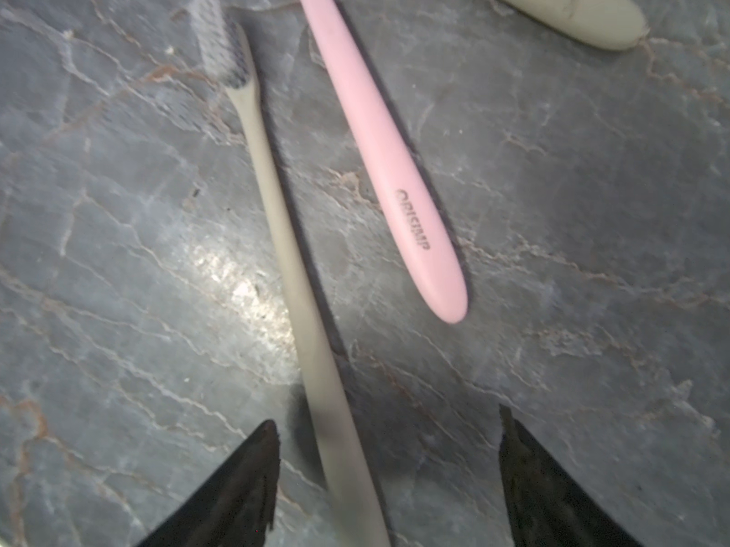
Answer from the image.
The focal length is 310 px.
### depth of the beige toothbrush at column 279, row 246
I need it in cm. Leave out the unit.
10.1

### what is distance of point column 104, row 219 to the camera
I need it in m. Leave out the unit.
0.110

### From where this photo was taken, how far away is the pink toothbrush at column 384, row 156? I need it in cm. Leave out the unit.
9.0

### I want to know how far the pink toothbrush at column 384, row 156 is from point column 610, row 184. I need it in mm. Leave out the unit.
72

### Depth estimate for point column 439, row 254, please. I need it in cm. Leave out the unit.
9.0

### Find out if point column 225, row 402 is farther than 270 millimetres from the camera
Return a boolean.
False

